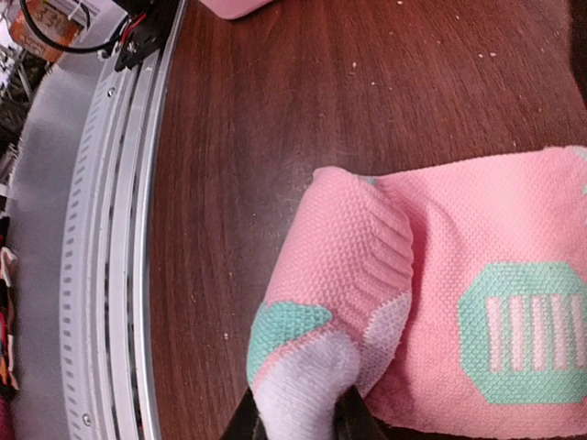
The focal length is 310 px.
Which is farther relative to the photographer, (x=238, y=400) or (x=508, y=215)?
(x=238, y=400)

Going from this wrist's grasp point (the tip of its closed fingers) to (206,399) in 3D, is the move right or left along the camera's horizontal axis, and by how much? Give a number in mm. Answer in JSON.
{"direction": "left", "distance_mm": 44}

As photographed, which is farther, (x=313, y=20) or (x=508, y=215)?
(x=313, y=20)

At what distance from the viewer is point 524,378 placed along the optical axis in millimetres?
67

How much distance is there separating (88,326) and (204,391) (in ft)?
0.39

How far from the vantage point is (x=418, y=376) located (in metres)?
0.08

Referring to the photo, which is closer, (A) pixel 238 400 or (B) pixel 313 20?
(A) pixel 238 400

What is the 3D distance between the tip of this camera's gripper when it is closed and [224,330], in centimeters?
5.0

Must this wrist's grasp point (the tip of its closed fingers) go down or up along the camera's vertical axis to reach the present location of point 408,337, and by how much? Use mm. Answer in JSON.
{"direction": "up", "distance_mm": 19}

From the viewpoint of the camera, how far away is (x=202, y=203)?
0.15 m

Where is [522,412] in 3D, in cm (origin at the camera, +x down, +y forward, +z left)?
(5.9, 6.5, -6.8)

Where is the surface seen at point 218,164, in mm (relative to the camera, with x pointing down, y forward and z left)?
(-27, 151, 40)

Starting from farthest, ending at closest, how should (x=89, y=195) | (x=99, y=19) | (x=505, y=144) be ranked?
1. (x=99, y=19)
2. (x=89, y=195)
3. (x=505, y=144)

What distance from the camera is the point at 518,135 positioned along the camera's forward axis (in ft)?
0.30

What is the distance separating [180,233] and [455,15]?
0.574ft

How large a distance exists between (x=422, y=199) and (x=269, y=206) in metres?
0.06

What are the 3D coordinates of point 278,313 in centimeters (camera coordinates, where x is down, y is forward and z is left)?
(2.3, 7.4, 0.5)

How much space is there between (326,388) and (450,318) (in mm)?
43

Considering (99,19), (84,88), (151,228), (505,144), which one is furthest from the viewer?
(99,19)

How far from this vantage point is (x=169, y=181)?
0.552 ft

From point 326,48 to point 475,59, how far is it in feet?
0.24

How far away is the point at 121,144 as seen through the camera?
8.15 inches

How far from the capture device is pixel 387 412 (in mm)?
83

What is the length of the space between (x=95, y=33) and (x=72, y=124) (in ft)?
0.71

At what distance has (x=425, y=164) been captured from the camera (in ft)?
0.35

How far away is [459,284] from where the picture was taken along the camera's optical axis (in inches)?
3.32

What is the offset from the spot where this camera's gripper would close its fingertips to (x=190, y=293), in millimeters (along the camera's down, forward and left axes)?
(-18, 50, 54)
